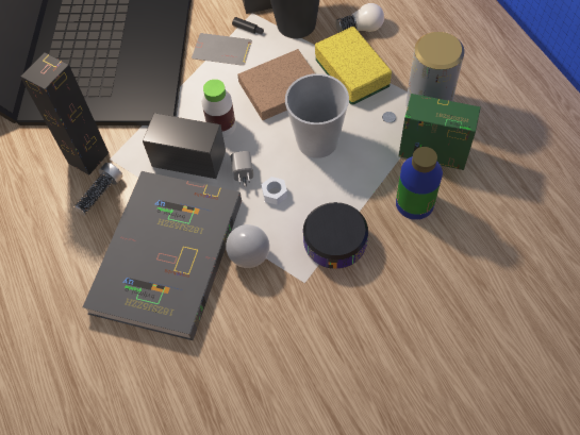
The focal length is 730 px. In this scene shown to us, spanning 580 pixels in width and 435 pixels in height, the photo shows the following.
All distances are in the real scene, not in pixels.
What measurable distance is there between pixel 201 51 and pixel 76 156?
27.4 centimetres

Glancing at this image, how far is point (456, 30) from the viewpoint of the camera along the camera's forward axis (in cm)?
115.0

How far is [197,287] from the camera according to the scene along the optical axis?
925 mm

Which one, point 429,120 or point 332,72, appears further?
point 332,72

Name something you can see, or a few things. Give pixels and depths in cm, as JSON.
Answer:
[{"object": "sponge", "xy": [353, 64], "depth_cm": 107.9}, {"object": "charger", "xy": [242, 166], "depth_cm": 100.6}, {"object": "can", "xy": [435, 66], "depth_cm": 96.1}]

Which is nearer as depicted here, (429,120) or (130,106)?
(429,120)

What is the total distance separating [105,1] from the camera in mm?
1194

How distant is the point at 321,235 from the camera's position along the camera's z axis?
37.06 inches

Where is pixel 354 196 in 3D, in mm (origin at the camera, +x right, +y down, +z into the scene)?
(90, -29, 1009)

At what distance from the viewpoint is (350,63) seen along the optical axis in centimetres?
108.0

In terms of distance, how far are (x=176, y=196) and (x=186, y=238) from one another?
0.225 feet

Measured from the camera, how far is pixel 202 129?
995 mm

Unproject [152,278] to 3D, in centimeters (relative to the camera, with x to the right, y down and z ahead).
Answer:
(-17.6, 7.8, 93.4)

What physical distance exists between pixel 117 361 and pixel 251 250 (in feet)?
0.711

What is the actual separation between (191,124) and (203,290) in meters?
0.234

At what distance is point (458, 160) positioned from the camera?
1.005 m

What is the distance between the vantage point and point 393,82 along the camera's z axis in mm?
1105
